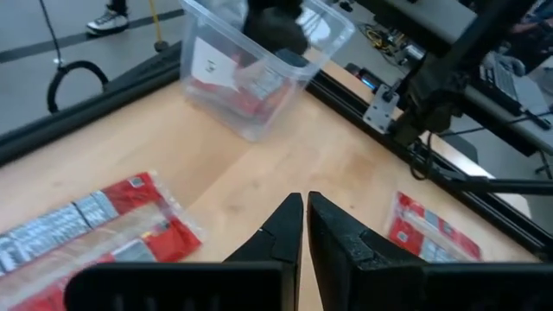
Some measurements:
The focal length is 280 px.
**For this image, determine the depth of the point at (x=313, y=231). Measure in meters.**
Approximately 0.088 m

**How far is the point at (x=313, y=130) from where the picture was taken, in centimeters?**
Approximately 49.4 cm

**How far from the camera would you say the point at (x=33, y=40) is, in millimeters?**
Approximately 1398 mm

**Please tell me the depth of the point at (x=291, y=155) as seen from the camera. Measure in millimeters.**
Approximately 437 mm

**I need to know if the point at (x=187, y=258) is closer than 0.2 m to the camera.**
No

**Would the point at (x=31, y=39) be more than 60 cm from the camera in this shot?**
Yes

